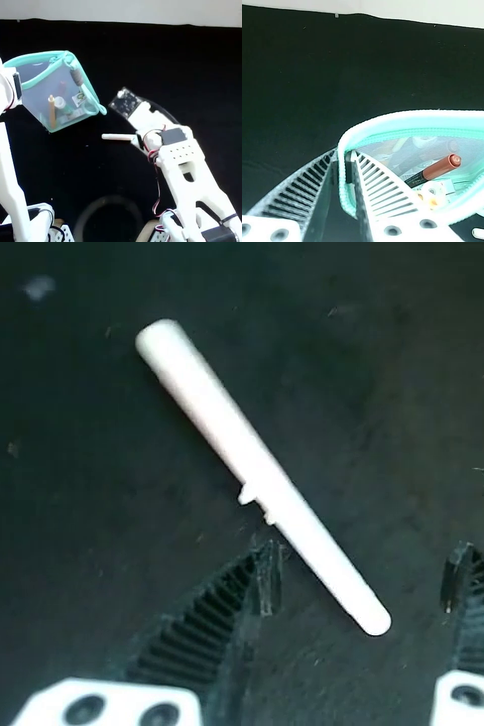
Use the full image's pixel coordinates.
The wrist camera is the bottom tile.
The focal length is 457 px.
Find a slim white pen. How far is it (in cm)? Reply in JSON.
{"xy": [254, 469], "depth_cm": 17.9}
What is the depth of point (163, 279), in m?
0.174
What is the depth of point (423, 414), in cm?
20.9
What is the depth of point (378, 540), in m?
0.203
